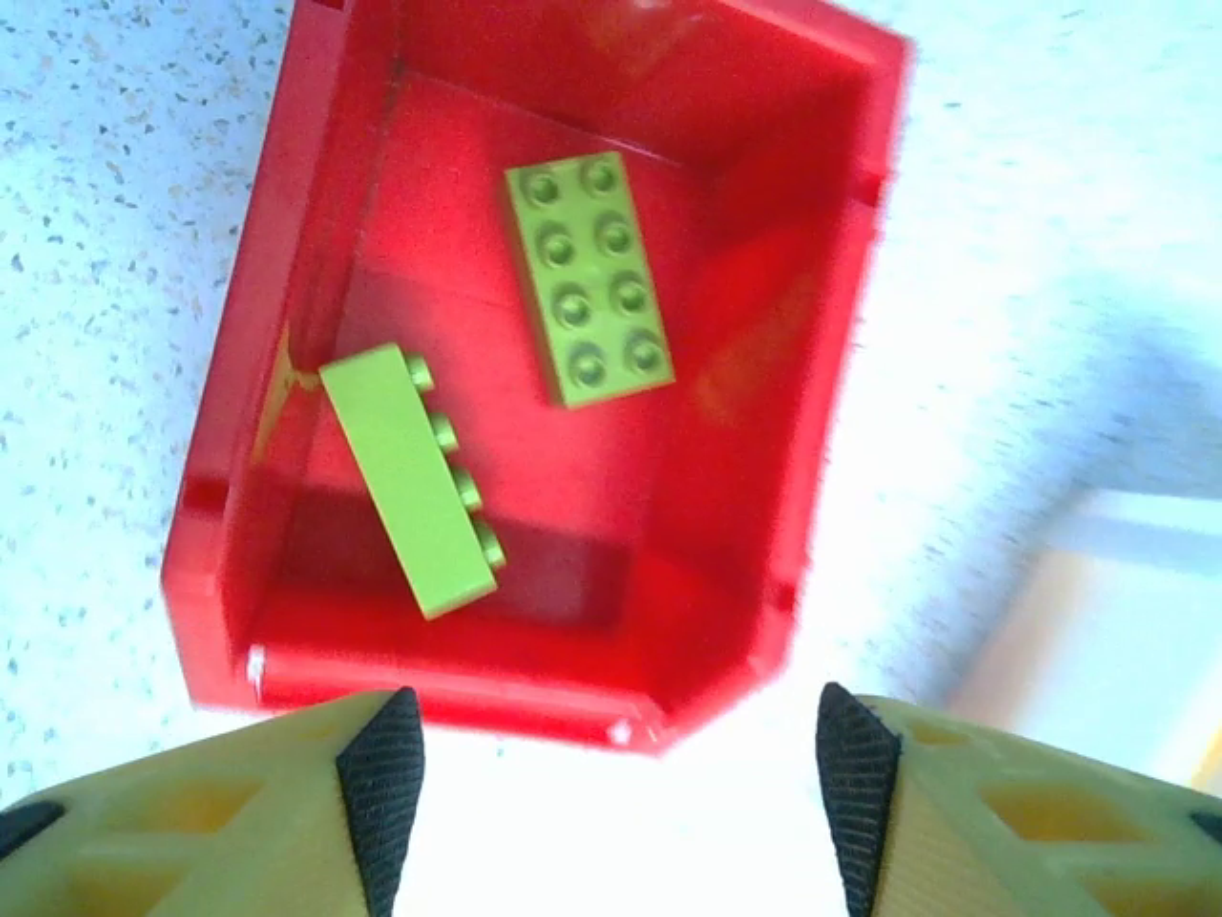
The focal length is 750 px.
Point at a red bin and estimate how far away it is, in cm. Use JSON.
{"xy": [230, 400], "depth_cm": 12.6}
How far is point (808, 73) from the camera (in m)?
0.162
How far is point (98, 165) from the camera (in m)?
0.185
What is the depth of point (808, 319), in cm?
16.3
